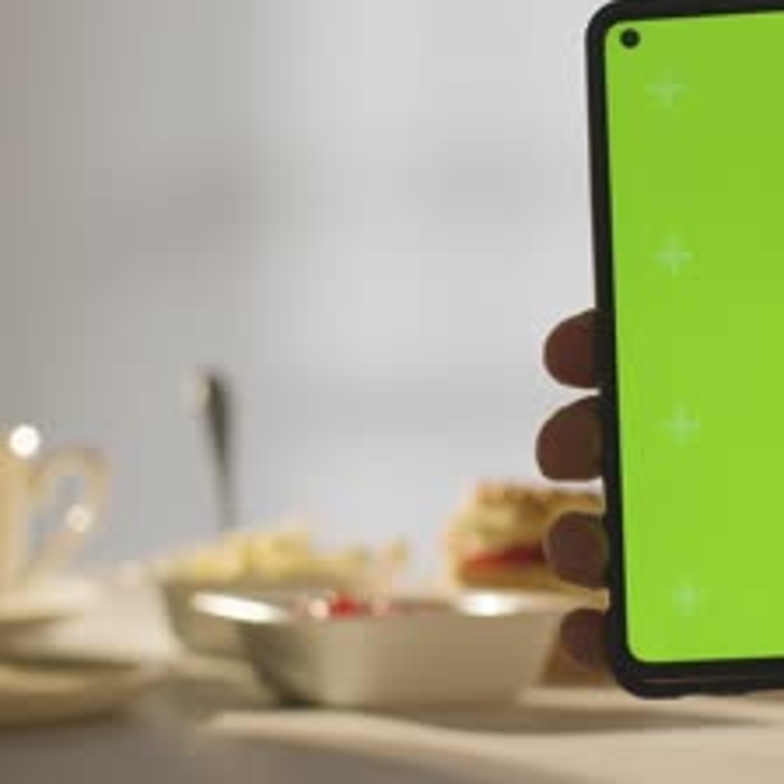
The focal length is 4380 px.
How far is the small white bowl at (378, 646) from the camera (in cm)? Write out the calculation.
Edges: (194, 608), (564, 611)
Real size ≈ 10.3 cm
Size in the image = √((564 - 194)² + (611 - 608)²) = 370 px
Distance from the camera = focal length × real size / size in the image = 4380 × 10.3 / 370 = 121.9 cm
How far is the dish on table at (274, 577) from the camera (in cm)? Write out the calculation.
Edges: (178, 642), (402, 543)
Real size ≈ 8.1 cm
Size in the image = √((402 - 178)² + (642 - 543)²) = 245 px
Distance from the camera = focal length × real size / size in the image = 4380 × 8.1 / 245 = 144.8 cm
